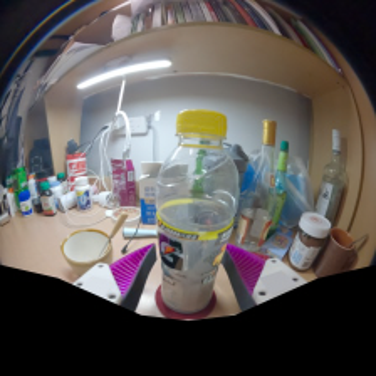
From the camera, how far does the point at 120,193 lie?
18.31 inches

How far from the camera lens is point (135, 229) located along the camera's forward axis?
1.069ft

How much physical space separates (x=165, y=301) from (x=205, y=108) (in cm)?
59.4

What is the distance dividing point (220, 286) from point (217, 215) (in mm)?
186

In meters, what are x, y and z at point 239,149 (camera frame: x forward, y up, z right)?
(0.288, 0.077, 0.105)

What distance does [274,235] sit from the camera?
1.047 ft

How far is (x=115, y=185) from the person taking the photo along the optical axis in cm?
46.6

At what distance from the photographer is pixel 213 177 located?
9.4 centimetres

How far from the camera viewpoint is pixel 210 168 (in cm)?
9.5

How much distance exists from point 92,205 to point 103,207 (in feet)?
0.16

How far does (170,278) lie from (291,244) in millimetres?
327

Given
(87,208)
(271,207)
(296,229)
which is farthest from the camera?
(87,208)

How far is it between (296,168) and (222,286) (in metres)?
0.32

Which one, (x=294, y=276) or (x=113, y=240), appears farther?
(x=113, y=240)

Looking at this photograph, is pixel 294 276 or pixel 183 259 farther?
pixel 183 259

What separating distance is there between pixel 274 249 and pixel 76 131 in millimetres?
874

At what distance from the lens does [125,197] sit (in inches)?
18.11

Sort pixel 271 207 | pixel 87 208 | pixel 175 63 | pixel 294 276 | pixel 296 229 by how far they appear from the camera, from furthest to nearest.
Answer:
pixel 87 208, pixel 296 229, pixel 175 63, pixel 271 207, pixel 294 276

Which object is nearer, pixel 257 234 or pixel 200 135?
pixel 200 135

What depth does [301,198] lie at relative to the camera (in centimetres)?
30.1

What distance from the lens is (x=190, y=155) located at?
0.10 meters

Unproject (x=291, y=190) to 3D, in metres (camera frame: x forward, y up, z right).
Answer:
(0.308, -0.009, 0.261)

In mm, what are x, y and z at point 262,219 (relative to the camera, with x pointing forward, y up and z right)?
(262, -64, 147)
